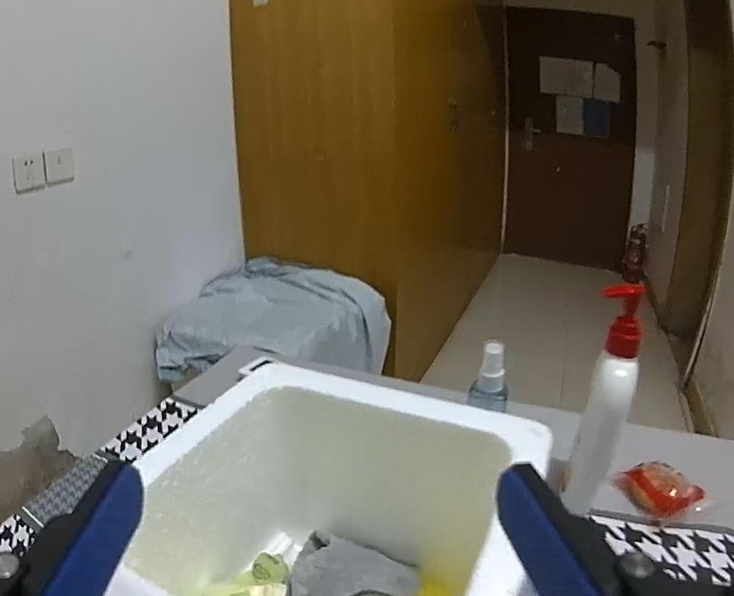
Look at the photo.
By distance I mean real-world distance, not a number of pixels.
Query: Point [74, 567] is how far from point [715, 201]?
Result: 2.93 m.
Query: Estimate depth: point [206, 115].
Result: 1.40 m.
Query: Farther one, point [556, 467] or point [274, 82]?
Result: Point [274, 82].
Query: Where along the depth axis is point [715, 201], counting from the camera?
Result: 2.09 m.
Query: How far does the camera sit from point [74, 567]?
Result: 0.06 m.
Query: What's the depth to point [429, 151]?
Result: 1.66 m.
Query: Measure the straight-line distance from point [556, 467] to point [429, 151].
Result: 1.43 m.
